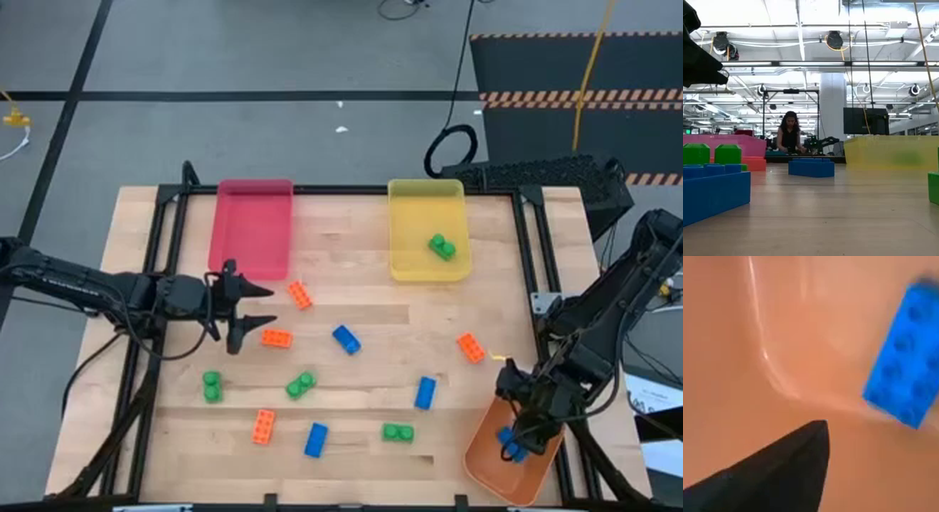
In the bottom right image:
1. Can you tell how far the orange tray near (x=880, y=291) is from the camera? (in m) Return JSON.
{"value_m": 0.174}
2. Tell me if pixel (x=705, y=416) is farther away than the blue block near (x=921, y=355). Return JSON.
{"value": true}
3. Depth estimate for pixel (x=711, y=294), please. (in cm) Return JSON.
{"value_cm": 20.2}
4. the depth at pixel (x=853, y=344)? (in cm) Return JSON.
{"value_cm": 19.5}
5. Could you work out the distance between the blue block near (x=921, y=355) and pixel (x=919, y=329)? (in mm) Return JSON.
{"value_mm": 11}
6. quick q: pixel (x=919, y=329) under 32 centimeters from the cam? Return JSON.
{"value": true}
